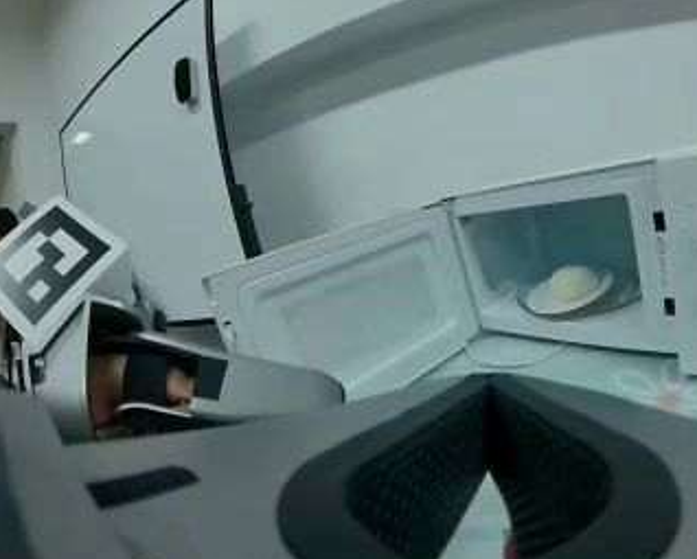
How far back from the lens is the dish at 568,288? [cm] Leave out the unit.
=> 43.4
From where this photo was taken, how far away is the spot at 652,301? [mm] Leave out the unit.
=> 275
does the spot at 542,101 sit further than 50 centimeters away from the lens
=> Yes.
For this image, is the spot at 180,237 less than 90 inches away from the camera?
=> Yes.
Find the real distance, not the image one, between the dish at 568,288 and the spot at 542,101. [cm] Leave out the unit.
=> 54.3
